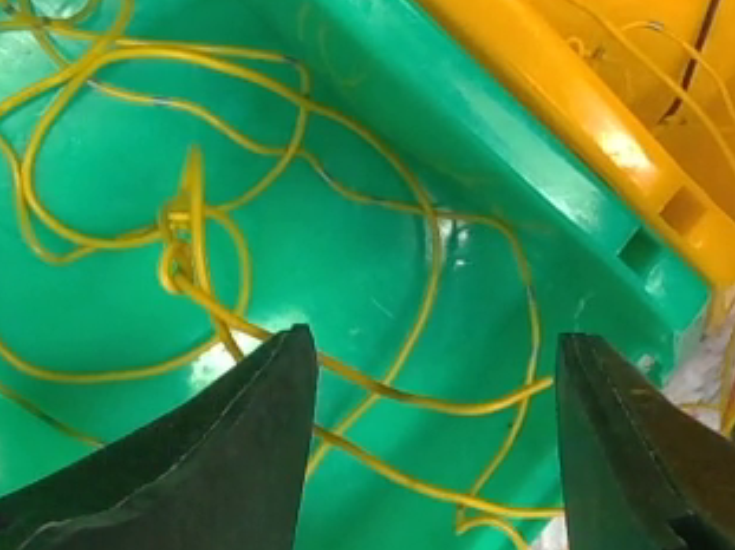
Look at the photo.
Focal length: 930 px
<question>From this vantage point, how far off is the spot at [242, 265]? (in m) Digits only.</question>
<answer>0.218</answer>
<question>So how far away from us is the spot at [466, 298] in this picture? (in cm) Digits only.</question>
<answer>23.1</answer>
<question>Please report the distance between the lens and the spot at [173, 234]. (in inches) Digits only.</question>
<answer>8.4</answer>
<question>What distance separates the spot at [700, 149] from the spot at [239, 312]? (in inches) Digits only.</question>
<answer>4.5</answer>
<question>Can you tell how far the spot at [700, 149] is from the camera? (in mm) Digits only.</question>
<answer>213</answer>
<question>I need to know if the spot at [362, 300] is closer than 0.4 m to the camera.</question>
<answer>Yes</answer>
